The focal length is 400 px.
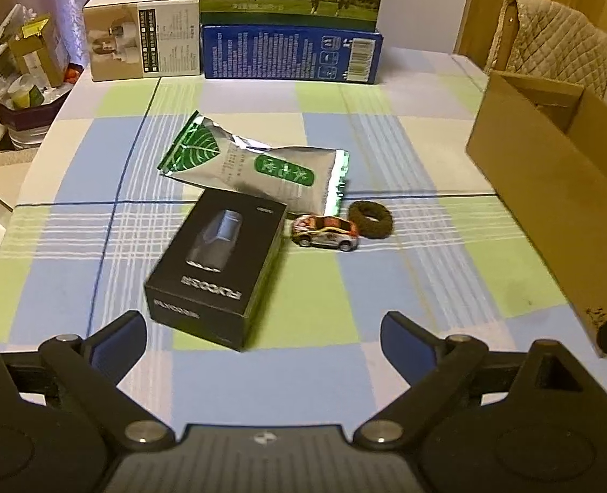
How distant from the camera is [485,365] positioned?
8.8cm

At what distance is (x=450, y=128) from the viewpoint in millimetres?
563

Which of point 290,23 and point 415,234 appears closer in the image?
point 415,234

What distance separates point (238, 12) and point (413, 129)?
0.996 feet

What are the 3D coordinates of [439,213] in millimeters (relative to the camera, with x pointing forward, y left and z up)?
(433, -152, 36)

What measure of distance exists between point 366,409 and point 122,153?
384 mm

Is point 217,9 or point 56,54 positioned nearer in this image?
point 217,9

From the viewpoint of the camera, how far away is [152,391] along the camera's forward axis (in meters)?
0.263

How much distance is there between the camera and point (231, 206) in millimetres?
342

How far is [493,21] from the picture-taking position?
728mm

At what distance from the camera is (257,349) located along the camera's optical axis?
0.300m

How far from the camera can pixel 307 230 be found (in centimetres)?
37.3

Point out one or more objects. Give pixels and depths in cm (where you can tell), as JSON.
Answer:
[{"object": "small toy car", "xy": [325, 232], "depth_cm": 37.2}, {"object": "open cardboard box", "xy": [598, 199], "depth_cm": 30.5}, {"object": "dark brown hair tie", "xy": [371, 217]}, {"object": "checked tablecloth", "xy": [410, 287], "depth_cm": 36.0}, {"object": "black product box", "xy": [216, 268], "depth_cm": 29.4}]

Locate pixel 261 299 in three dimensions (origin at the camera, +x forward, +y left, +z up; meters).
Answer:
(0.322, 0.034, -0.043)

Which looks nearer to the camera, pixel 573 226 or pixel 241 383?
pixel 241 383

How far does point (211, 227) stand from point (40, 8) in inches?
62.49

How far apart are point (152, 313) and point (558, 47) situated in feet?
3.251

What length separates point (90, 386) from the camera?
0.232 feet
